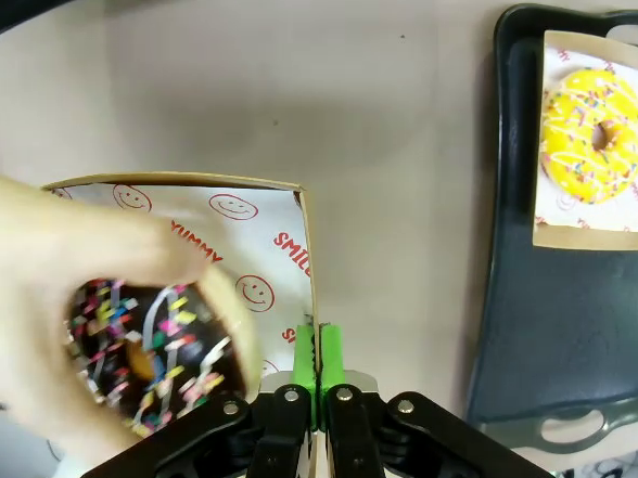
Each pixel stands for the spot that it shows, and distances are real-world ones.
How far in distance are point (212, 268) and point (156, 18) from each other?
0.222 meters

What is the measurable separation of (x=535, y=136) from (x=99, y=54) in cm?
34.1

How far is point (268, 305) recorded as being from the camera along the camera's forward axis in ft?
0.482

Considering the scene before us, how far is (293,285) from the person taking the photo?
14.2cm

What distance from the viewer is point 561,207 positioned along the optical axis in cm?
24.4

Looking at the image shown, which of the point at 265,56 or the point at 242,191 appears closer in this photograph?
the point at 242,191

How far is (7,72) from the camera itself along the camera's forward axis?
267 mm

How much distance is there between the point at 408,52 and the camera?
24.2cm

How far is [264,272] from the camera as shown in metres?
0.140

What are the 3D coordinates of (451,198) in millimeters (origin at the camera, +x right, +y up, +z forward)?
(97, 29, 275)

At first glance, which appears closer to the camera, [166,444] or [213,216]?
[166,444]

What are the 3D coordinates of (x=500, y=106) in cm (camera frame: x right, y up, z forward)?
(11.5, 8.4, 22.2)

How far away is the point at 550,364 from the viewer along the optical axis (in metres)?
0.312

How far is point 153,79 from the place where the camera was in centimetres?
26.4

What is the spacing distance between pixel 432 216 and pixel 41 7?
38.2 cm

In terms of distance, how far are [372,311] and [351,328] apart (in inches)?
0.97

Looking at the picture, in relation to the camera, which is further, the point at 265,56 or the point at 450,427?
the point at 265,56
